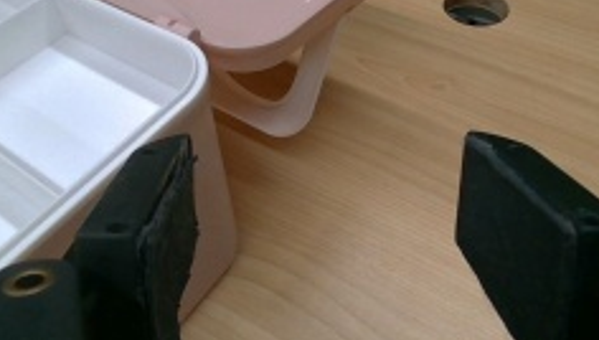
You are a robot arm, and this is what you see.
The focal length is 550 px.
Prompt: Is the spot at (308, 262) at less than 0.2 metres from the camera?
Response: no

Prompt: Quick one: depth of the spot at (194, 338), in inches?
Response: 10.9

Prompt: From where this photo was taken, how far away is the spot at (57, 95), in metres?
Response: 0.238

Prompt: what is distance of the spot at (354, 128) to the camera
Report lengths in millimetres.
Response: 359

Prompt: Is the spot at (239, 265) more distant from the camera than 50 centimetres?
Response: no

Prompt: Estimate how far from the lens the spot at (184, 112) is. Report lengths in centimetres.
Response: 19.6

